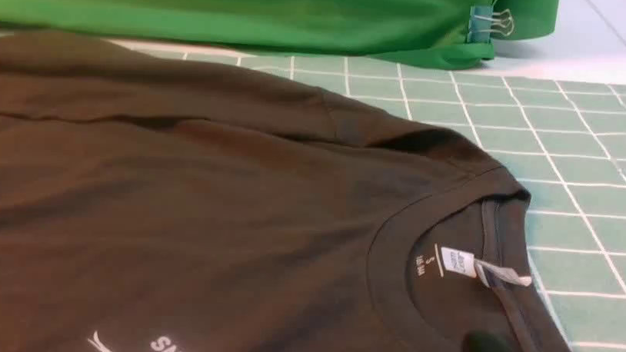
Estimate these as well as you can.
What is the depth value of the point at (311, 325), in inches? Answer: Maybe 13.8 inches.
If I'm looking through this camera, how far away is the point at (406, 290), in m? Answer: 0.381 meters.
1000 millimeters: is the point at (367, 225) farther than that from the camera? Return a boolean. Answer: false
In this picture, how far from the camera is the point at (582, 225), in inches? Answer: Around 17.8 inches.
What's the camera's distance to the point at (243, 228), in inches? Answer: 16.4 inches or so.
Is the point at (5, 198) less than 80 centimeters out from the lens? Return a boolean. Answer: true
